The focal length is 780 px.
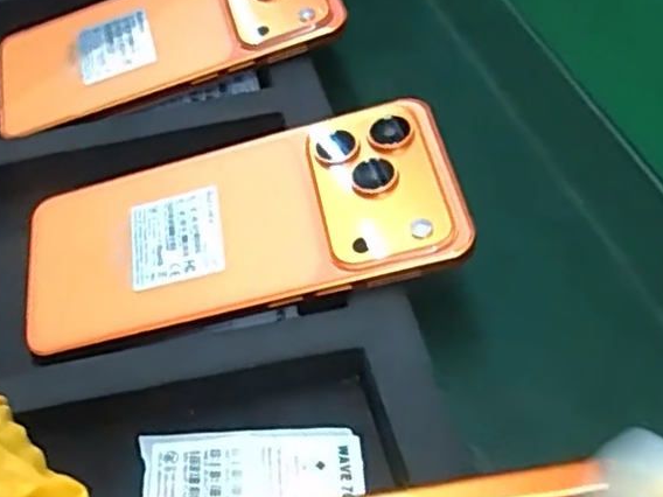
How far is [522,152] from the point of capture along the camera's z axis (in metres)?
0.36

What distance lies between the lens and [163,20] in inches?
14.40

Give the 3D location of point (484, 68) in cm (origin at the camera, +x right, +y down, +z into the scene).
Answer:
(7.3, -8.8, 39.8)

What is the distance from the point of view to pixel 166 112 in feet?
1.09

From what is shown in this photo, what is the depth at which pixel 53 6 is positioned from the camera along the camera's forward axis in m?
0.38

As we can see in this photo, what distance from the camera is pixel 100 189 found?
311 mm

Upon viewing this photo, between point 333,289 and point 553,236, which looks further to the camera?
point 553,236

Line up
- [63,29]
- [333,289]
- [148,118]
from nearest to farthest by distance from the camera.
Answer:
[333,289] → [148,118] → [63,29]

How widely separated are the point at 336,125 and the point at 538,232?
3.89 inches

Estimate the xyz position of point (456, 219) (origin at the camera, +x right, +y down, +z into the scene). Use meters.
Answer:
(0.041, -0.009, 0.272)

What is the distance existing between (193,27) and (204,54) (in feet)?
0.07

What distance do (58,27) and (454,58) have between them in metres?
0.20

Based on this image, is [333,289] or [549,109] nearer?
[333,289]

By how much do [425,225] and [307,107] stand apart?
0.297 ft

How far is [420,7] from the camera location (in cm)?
42.8

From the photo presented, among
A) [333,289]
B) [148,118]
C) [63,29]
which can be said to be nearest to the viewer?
[333,289]

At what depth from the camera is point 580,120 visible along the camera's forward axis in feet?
1.20

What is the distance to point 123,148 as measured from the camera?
0.32 meters

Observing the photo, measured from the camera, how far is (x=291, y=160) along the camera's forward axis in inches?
11.91

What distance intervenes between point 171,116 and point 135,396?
12.9 cm

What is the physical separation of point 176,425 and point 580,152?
0.21m

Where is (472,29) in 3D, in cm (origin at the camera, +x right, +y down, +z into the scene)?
(7.0, -11.1, 41.5)
